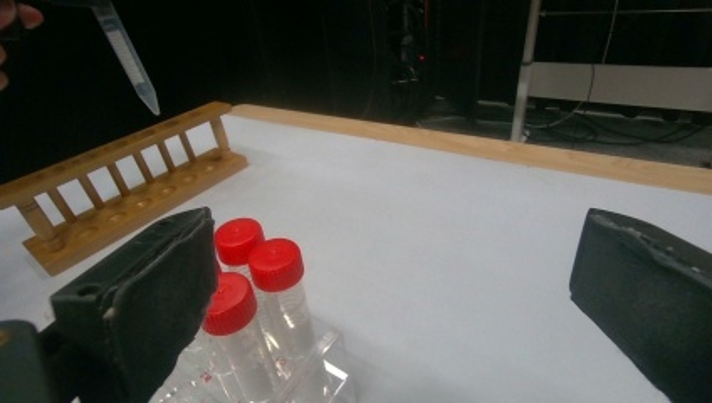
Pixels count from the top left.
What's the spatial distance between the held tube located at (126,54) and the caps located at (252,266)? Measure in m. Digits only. 0.309
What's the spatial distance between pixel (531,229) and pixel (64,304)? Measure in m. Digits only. 0.340
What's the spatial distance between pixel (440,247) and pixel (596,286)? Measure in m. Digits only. 0.242
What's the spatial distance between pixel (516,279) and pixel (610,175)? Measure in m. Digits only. 0.236
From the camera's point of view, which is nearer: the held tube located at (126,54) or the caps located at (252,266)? caps
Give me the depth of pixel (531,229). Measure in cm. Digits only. 32.8
